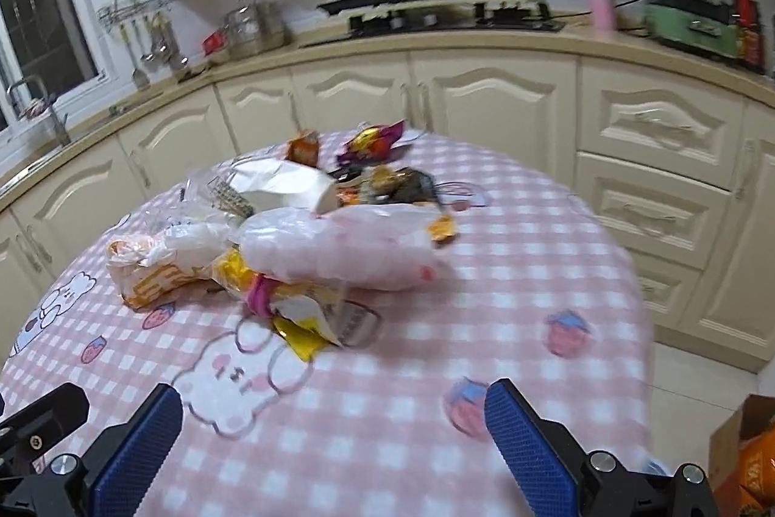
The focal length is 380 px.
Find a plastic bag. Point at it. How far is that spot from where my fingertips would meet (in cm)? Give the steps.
Where the fingertips would meet: at (336, 382), depth: about 12.9 cm
Plastic bag: at (379, 247), depth: about 18.8 cm
Forward = object depth - fingertip depth = 18.8 - 12.9 = 5.9 cm
Right of the fingertips: about 2.2 cm
Down from the fingertips: about -5.2 cm
Straight-line distance = sqrt(forward^2 + right^2 + down^2) = sqrt(5.9^2 + 2.2^2 + (-5.2)^2) = 8.2 cm
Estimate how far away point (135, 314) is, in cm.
27.8
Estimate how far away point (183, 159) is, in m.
1.236
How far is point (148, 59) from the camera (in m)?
1.461
